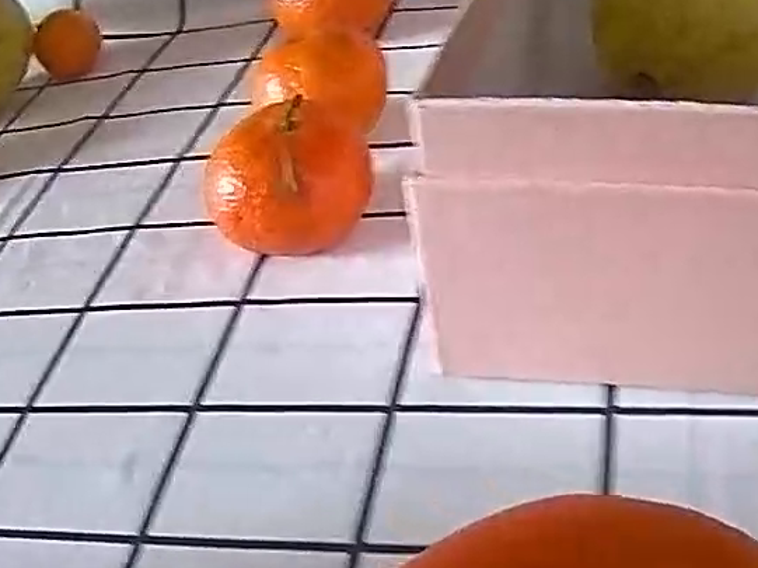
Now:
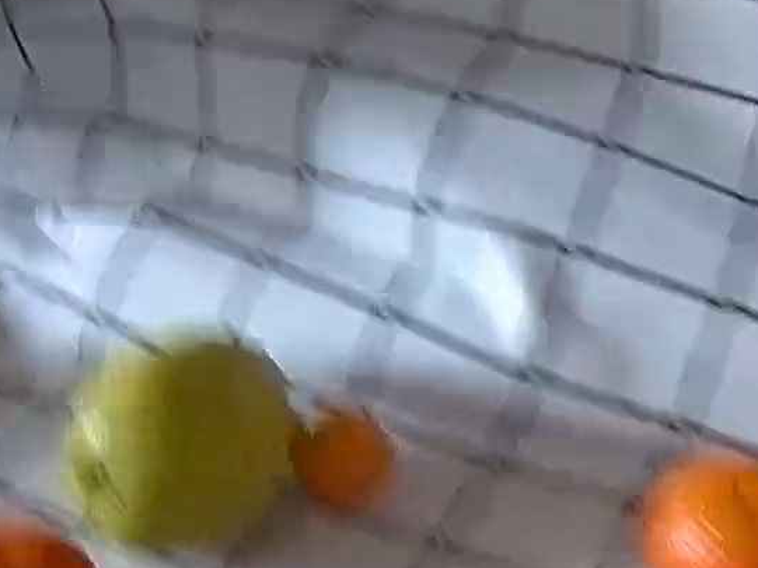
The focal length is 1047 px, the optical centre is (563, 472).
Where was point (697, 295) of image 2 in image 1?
out of view
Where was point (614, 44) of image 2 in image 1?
out of view
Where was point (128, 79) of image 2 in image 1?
out of view
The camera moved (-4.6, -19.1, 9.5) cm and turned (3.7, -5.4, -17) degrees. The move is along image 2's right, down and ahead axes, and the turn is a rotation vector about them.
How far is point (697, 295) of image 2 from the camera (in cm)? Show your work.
Same point in image 1: out of view, so can't triangulate
Depth by eye: about 30.3 cm
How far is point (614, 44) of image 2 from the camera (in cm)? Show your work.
Same point in image 1: out of view, so can't triangulate
Depth by eye: about 32.3 cm
